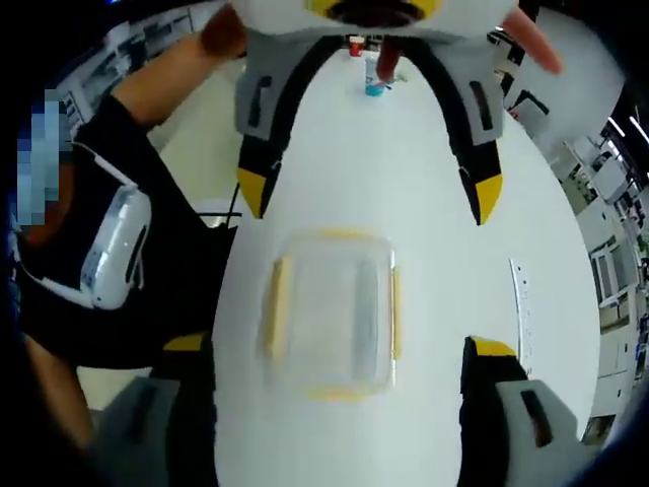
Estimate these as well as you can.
Not the pixel distance, the real one: how far is pixel 370,215 from pixel 436,361 (millimeters)? 281 millimeters
Which is nearer to the camera, would you say: pixel 398,410 or pixel 370,215? Pixel 398,410
What's the length of the vector from pixel 398,410 to pixel 225,154 (millimeters)? 1908 millimeters
From the camera, how far is pixel 204,176 (millimeters)? 1382 millimeters
Pixel 436,361 is less than 100 millimeters from camera, true? Reply YES or NO. NO
Between pixel 284,148 and pixel 484,285, which is at greater depth? Pixel 484,285
